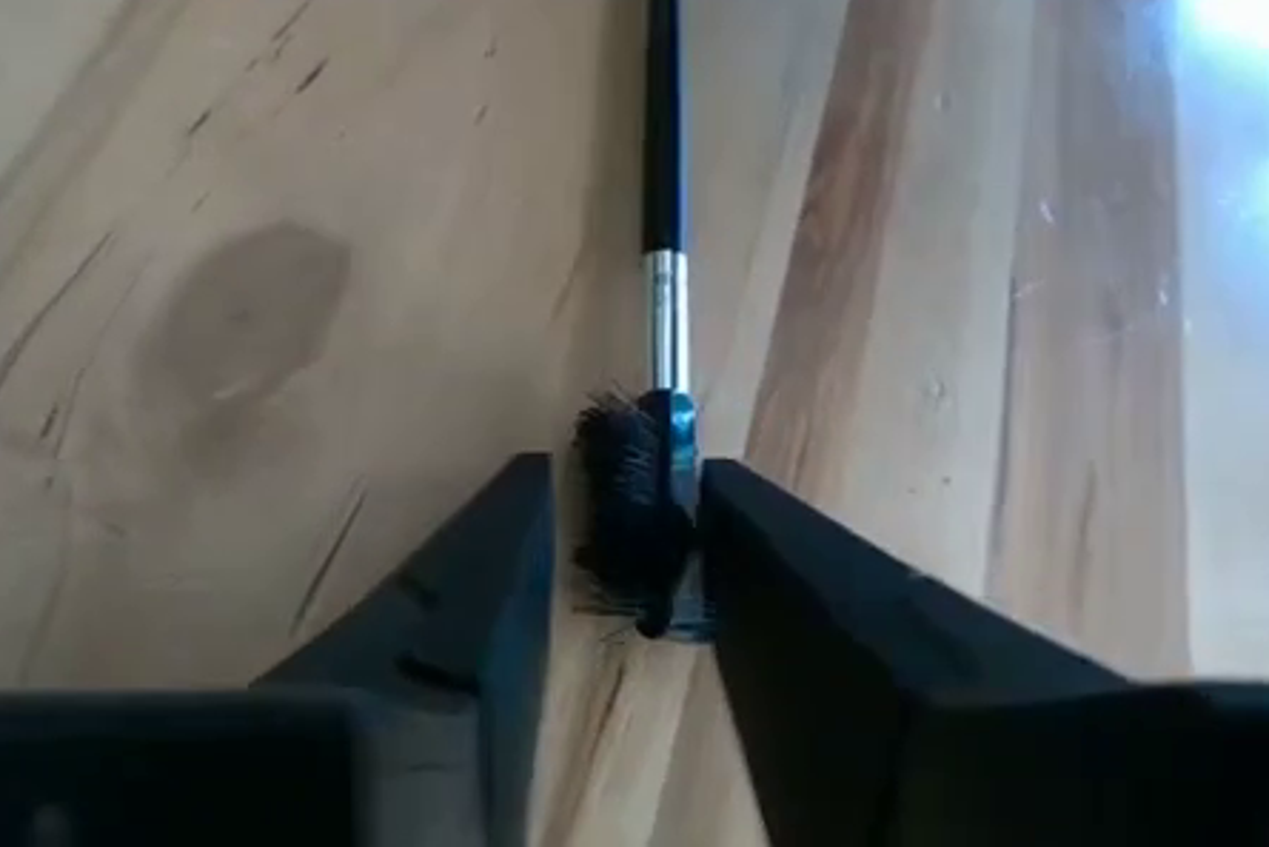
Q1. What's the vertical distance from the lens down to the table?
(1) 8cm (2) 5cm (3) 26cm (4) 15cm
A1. (1) 8cm

